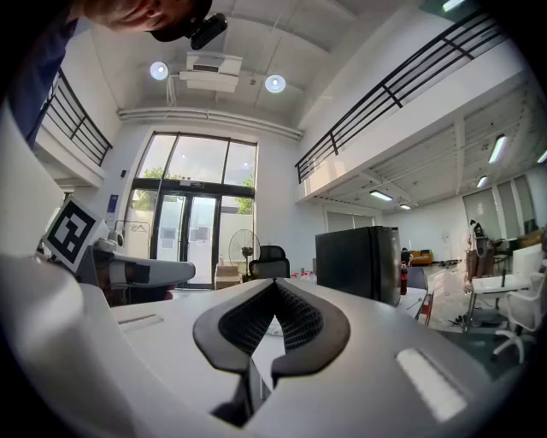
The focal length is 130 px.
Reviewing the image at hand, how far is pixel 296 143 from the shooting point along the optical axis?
4.201 metres

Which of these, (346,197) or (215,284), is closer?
(215,284)

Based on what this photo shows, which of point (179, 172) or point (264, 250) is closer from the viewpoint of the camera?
point (264, 250)

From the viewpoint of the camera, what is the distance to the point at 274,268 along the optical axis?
1326 mm

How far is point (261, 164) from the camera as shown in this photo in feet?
11.808

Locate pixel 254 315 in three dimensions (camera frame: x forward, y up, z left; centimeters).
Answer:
(7.3, -6.6, 1.4)

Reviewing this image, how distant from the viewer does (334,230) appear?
13.738 ft

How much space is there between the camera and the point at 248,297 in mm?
72

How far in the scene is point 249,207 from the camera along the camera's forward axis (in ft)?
11.375

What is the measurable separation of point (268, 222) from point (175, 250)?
2.449 meters

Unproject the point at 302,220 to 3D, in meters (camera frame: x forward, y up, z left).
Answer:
(3.709, -0.109, -0.820)

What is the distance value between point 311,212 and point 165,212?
408.3cm

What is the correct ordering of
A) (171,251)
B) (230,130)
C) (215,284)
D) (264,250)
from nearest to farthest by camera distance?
(264,250), (215,284), (171,251), (230,130)

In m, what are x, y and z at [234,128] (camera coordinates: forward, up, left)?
(3.503, 2.770, 1.273)

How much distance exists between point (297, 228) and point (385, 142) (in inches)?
110.80

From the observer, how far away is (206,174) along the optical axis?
10.539ft

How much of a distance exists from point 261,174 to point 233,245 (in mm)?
2121

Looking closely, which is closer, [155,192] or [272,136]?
[155,192]

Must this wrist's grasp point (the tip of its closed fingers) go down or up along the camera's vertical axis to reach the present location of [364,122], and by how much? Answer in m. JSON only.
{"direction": "up", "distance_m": 1.771}

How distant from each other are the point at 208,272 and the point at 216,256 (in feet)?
1.498

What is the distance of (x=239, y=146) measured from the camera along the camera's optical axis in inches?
146.49

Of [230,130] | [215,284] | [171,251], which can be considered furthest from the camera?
[230,130]

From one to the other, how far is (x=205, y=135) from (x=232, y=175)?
1.750m

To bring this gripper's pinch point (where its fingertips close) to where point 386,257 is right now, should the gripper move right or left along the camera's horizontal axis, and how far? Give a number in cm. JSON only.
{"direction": "right", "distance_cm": 50.3}

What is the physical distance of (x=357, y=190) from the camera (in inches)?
128.34

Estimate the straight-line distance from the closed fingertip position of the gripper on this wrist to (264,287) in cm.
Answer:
1.7

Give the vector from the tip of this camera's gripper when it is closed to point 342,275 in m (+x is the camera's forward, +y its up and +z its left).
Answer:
(0.455, -0.241, -0.340)
